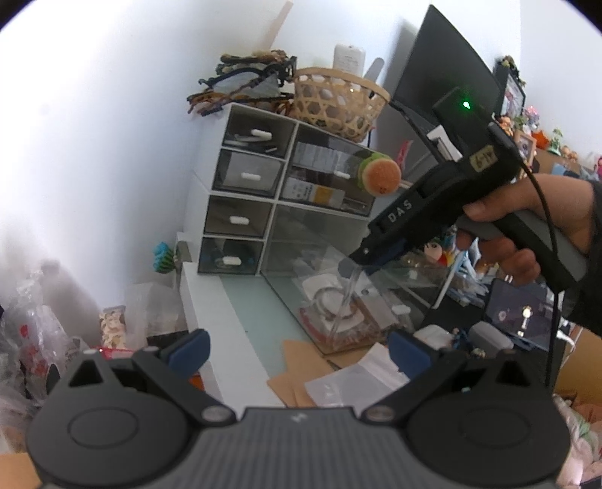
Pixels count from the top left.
less depth (the drawer at (228,216) vs the phone at (519,311)): the drawer
the drawer at (228,216) aperture needed: 0.039 m
range the drawer at (228,216) to the phone at (519,311): 0.440 m
